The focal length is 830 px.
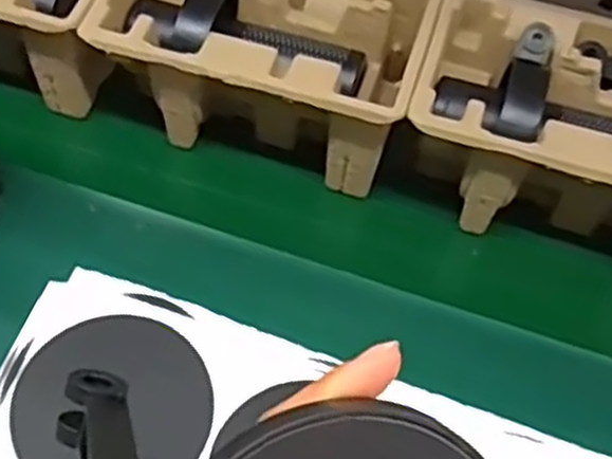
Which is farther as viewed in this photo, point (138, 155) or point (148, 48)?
point (138, 155)

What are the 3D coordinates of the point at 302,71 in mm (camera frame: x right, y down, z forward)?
(-3, -103, 542)

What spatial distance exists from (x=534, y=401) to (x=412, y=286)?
13.3cm

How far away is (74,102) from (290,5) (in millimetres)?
180

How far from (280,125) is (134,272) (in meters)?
0.153

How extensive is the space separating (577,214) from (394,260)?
13.7 centimetres

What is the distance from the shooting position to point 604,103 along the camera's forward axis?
58.4cm

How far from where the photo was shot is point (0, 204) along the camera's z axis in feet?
1.896

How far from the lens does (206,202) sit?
0.668m

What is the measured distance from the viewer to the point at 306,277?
0.583 metres

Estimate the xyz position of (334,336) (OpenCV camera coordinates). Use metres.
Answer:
(0.019, 0.076, 0.586)

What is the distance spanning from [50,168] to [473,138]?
33.7cm

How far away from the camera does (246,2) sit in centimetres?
60.8

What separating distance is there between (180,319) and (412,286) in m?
0.265

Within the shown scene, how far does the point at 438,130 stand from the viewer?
1.740ft

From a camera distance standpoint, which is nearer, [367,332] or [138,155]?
[367,332]

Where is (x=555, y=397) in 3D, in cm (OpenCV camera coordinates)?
(16.5, 11.2, 56.2)

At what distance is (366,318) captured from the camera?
58.3cm

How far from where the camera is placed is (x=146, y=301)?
44.3cm

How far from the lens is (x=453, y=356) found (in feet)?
1.892
